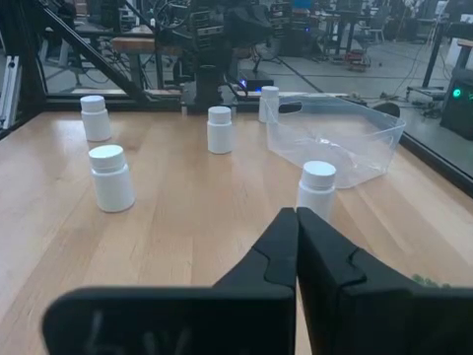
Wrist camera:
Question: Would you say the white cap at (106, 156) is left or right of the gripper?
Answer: Left.

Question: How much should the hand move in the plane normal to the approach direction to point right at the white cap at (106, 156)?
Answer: 17.7 cm left / 4.4 cm down.

